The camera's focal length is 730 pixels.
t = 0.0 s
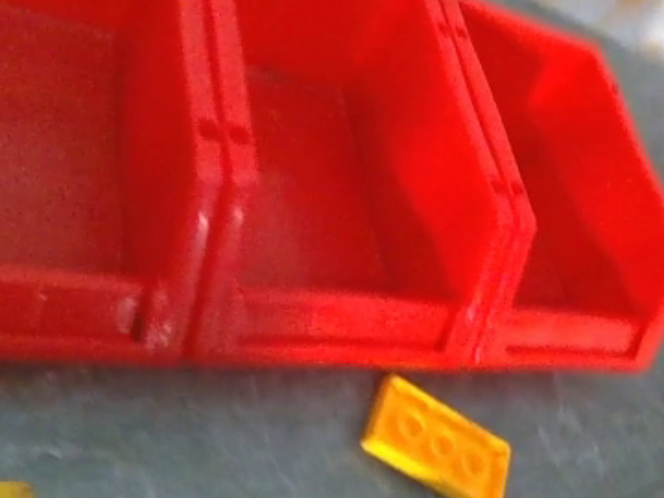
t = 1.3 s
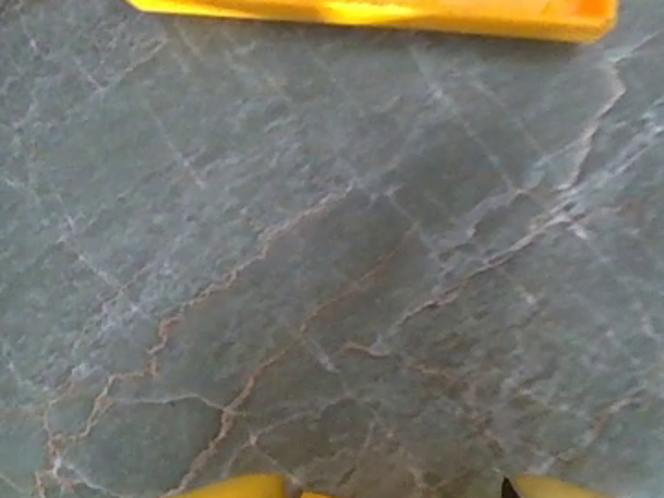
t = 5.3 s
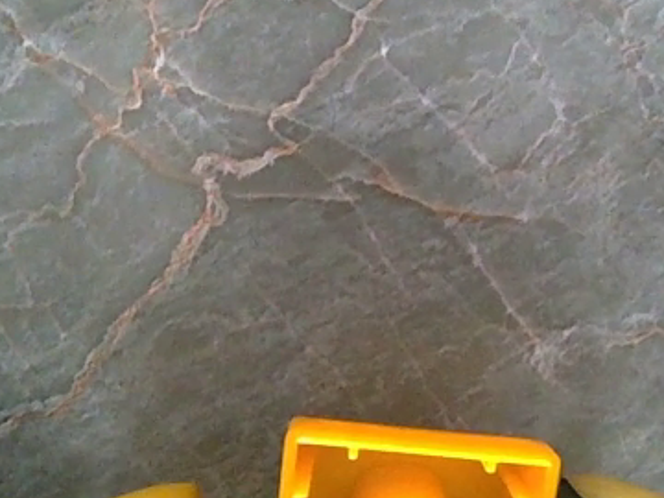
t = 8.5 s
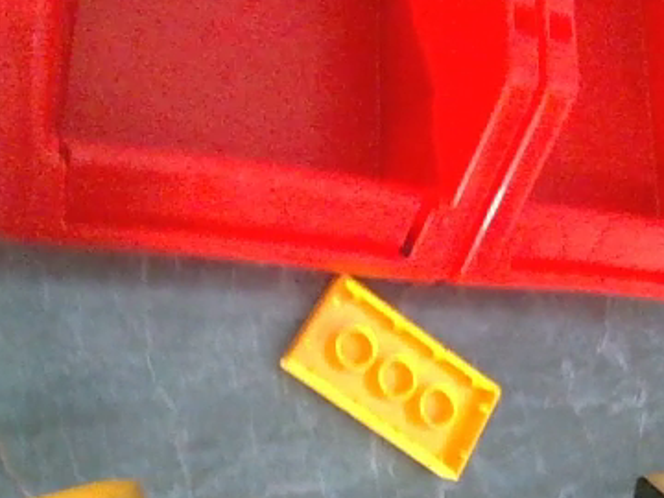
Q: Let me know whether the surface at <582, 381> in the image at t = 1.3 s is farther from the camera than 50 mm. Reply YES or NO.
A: YES
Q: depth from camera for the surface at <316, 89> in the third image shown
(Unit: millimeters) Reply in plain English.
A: Roughly 100 mm from the viewpoint.
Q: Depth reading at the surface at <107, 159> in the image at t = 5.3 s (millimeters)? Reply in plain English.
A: It's 102 mm away.
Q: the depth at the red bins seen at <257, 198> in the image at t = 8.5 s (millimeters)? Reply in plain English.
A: About 183 mm from the camera.
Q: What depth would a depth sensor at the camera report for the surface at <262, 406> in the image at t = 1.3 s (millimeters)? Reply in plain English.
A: Close to 111 mm.
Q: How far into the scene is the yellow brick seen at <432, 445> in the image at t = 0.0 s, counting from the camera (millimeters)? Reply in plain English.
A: Depth: 292 mm.
